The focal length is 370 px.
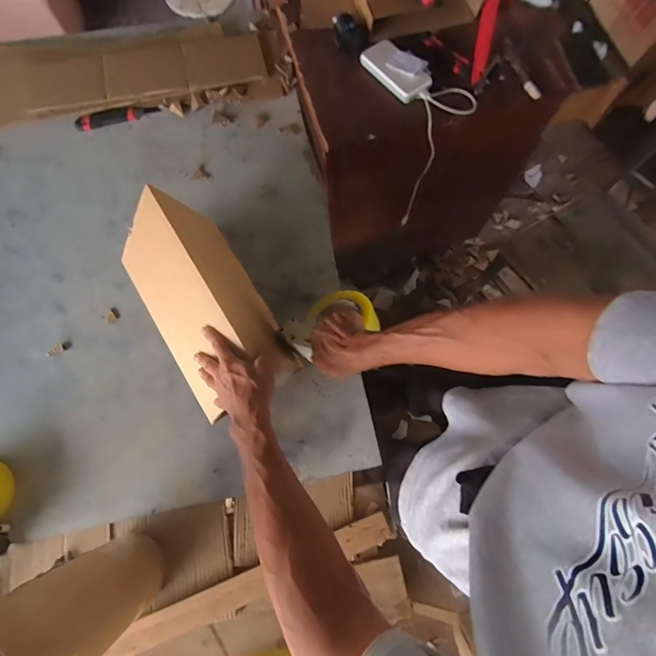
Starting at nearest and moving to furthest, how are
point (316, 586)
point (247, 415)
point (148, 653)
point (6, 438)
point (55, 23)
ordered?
point (316, 586)
point (247, 415)
point (148, 653)
point (6, 438)
point (55, 23)

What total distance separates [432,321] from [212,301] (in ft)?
1.114

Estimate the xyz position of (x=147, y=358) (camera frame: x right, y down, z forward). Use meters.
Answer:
(-0.352, 0.059, 0.722)

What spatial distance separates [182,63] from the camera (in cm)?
93.1

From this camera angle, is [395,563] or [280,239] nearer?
[395,563]

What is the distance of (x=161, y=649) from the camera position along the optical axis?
59.6 centimetres

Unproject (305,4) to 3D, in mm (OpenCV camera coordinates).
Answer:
(-57, -824, 945)

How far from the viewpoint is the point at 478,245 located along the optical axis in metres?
1.627

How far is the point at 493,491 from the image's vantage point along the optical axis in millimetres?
342

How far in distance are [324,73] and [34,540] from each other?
1114mm

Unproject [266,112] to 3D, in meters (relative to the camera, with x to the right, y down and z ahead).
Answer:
(-0.153, -0.533, 0.919)

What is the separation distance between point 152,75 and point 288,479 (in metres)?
1.011

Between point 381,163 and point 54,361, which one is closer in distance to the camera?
point 54,361

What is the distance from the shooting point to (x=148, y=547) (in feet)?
1.958

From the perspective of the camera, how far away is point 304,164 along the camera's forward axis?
86.6cm

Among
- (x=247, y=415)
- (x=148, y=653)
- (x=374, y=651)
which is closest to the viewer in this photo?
(x=374, y=651)

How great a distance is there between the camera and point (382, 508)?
0.651 m

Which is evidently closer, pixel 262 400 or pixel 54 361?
pixel 262 400

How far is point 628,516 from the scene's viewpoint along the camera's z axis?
20.5 centimetres

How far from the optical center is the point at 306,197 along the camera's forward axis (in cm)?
83.8

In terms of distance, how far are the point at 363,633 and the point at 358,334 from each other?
32.3cm

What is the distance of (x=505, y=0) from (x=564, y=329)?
1056mm

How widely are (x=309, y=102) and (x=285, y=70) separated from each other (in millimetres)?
161
